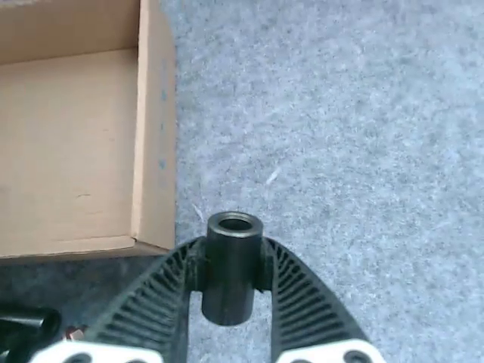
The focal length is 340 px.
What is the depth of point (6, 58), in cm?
25.2
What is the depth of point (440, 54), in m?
0.229
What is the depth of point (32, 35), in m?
0.234
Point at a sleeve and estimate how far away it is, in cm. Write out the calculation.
Position in the image: (231, 276)
Endpoints: (207, 264), (264, 275)
Span in the image = √((264 - 207)² + (275 - 264)²) = 58 px
Actual span ≈ 2.0 cm
Depth = focal length · actual span / span in the image = 340 · 2.0 / 58 = 11.7 cm
